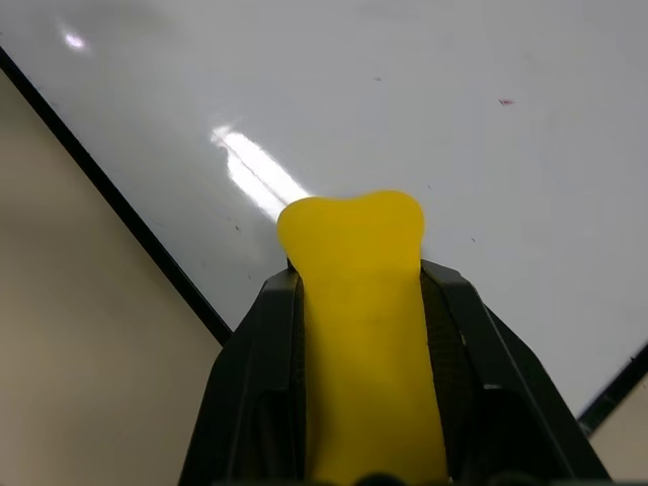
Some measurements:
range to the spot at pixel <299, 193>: 13.4 cm
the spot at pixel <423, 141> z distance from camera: 13.8 cm
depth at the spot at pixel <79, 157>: 13.7 cm
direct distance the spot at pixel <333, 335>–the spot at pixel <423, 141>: 8.3 cm
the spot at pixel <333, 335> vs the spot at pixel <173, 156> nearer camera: the spot at pixel <333, 335>
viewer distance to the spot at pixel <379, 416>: 7.9 cm
